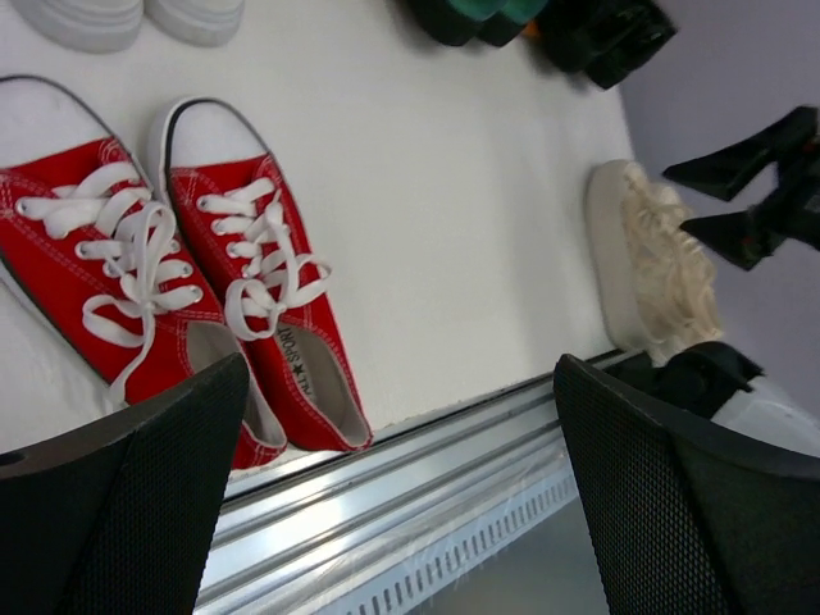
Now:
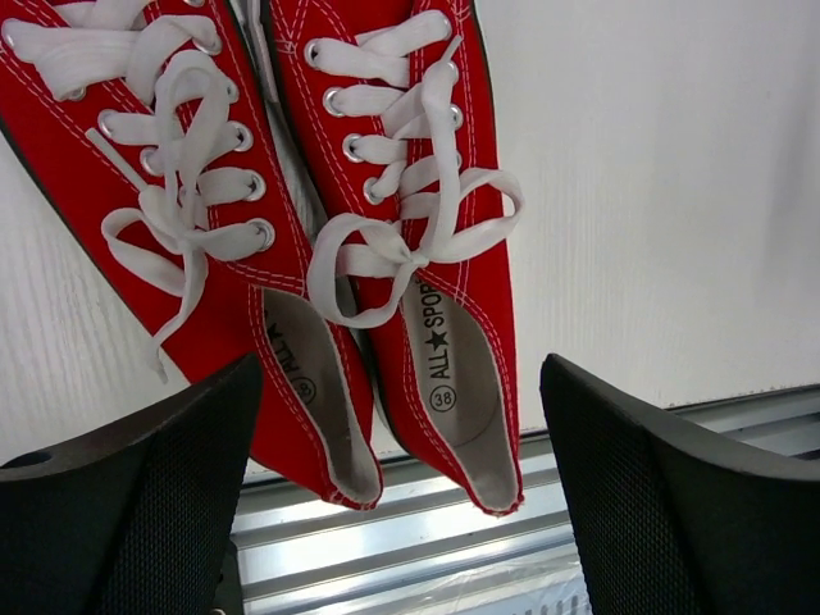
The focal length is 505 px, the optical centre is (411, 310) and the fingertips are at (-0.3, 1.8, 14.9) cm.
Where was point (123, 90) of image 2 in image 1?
[94, 229]
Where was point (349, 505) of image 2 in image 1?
[268, 450]
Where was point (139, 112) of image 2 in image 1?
[105, 239]
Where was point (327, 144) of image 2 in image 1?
[217, 249]
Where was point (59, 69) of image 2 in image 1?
[57, 221]
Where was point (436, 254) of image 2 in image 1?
[290, 301]
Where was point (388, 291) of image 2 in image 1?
[267, 324]
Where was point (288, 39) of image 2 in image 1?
[186, 197]
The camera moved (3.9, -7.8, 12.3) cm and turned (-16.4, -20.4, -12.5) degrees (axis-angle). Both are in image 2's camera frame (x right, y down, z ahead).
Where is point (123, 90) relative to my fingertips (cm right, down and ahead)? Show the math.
Match in image 1: (94, 229)
Lens distortion: small
Corrected for the turn = (94, 229) rotated by (16.4, 20.4, 12.5) degrees = (325, 44)
Disparity in x = 325 − 123 = 202 px
Pixels from centre = 325 − 411 = -86 px
Depth = (focal length × move right − pixels from centre × move ahead) / disparity = (505 × 3.9 − (-86) × 12.3) / 202 = (1969.5 − (-1057.8)) / 202 = 3027.3 / 202 = 15.0 cm
Right of the camera ≈ -8.7 cm
Down from the camera ≈ -6.6 cm
Offset = (right, down, depth) − fingertips = (-8.7, -6.6, 15.0) − (-0.3, 1.8, 14.9) = (-8.4, -8.4, 0.1) cm
Is that point where the fingertips would close? no
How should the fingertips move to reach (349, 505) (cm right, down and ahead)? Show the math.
Match in image 1: (268, 450)
Lens distortion: small
Corrected for the turn = (268, 450) rotated by (16.4, 20.4, 12.5) degrees = (443, 287)
Disparity in y = 287 − 505 = -218 px
Pixels from centre = 287 − 310 = -23 px
Depth = (focal length × move down − pixels from centre × move ahead) / disparity = (505 × (-7.8) − (-23) × 12.3) / (-218) = (-3939 − (-282.9)) / (-218) = -3656.1 / (-218) = 16.8 cm
Right of the camera = (x − centre x) × depth / focal length = (349 − 411) × 16.8 / 505 = -2.1 cm
Down from the camera = (y − centre y) × depth / focal length = (505 − 310) × 16.8 / 505 = 6.5 cm
Offset = (right, down, depth) − fingertips = (-2.1, 6.5, 16.8) − (-0.3, 1.8, 14.9) = (-1.8, 4.7, 1.9) cm
Is that point where the fingertips would close? no
